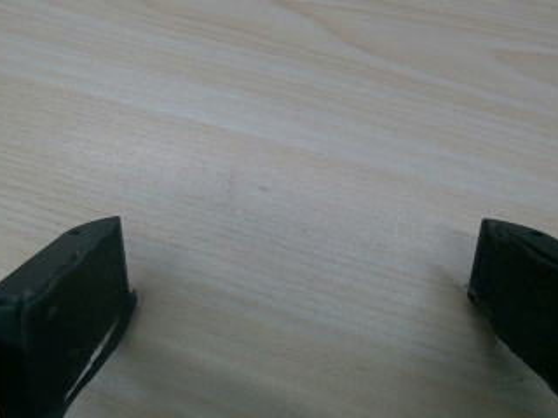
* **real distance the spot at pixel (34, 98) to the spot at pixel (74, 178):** 0.040 meters.
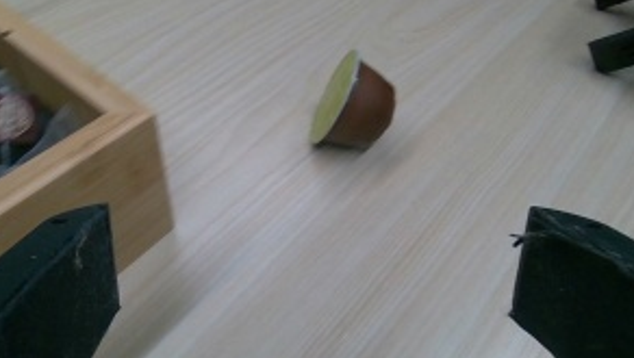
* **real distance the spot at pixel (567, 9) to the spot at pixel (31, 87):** 0.401 meters.
